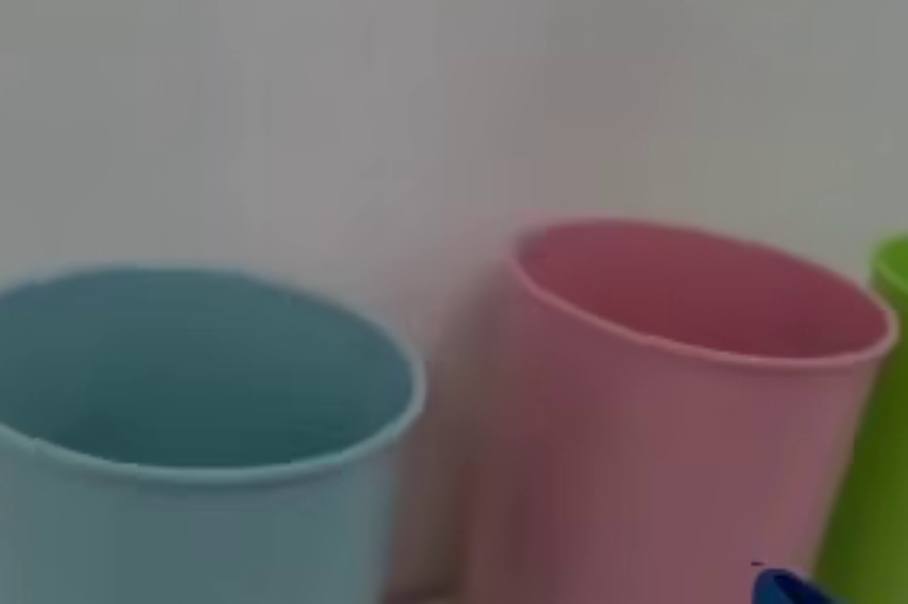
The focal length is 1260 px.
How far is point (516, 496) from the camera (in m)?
0.548
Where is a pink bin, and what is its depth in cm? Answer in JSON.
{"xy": [641, 439], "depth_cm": 49.6}
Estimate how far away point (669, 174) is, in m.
0.643
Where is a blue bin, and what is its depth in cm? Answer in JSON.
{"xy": [164, 560], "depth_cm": 36.4}
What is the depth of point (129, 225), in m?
0.520
